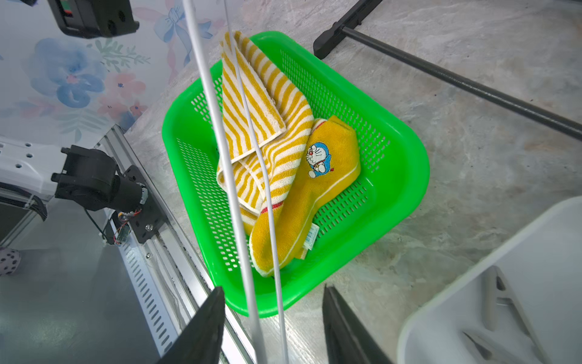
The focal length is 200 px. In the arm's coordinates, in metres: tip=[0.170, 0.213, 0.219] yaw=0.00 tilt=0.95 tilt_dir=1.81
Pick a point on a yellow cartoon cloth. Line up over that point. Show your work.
Yellow cartoon cloth: at (314, 189)
Spot straight below the gripper: (328, 292)
Error right in the picture: about -0.004 m
Error up in the picture: about 0.125 m
Picture right, in the arm's axes = (cos(yaw), sin(yaw)) = (cos(0.00), sin(0.00)) = (1.000, 0.000)
Picture up, in the arm's axes = (-sin(yaw), cos(yaw)) = (0.000, 1.000)
Move = error right * picture right + error up * picture up = -0.004 * (1.000, 0.000) + 0.125 * (0.000, 1.000) = (-0.004, 0.125) m
New position = tip + move = (0.170, 0.213) + (-0.004, 0.125) = (0.166, 0.338) m
Distance to move = sqrt((-0.004)^2 + 0.125^2) = 0.125 m
Lined up before the move (within 0.02 m)? 0.125 >= 0.02, so no
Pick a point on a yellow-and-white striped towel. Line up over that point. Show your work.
Yellow-and-white striped towel: at (252, 103)
Spot straight below the gripper: (328, 292)
Error right in the picture: about -0.075 m
Error up in the picture: about 0.228 m
Picture right, in the arm's axes = (cos(yaw), sin(yaw)) = (cos(0.00), sin(0.00)) = (1.000, 0.000)
Picture up, in the arm's axes = (-sin(yaw), cos(yaw)) = (0.000, 1.000)
Move = error right * picture right + error up * picture up = -0.075 * (1.000, 0.000) + 0.228 * (0.000, 1.000) = (-0.075, 0.228) m
New position = tip + move = (0.170, 0.213) + (-0.075, 0.228) = (0.095, 0.441) m
Distance to move = sqrt((-0.075)^2 + 0.228^2) = 0.240 m
Lined up before the move (within 0.02 m)? 0.240 >= 0.02, so no
